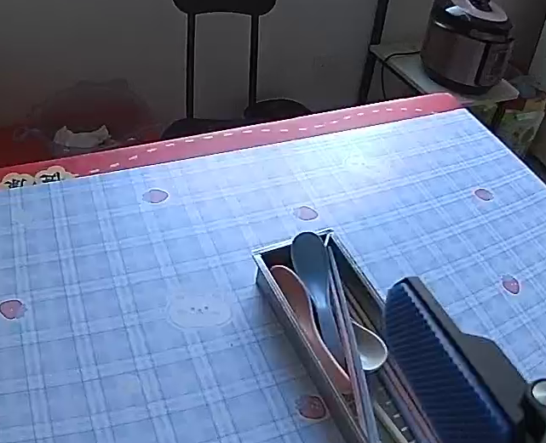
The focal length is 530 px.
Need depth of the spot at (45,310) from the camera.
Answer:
About 48.9 cm
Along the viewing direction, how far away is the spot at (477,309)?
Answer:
About 56.8 cm
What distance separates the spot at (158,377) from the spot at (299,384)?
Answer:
About 13.0 cm
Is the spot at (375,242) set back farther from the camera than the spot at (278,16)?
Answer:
No
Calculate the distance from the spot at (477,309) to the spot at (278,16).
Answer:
About 114.7 cm
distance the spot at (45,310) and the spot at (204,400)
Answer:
About 18.3 cm
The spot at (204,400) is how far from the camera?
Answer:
About 45.6 cm
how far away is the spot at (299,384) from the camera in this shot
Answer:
About 48.2 cm
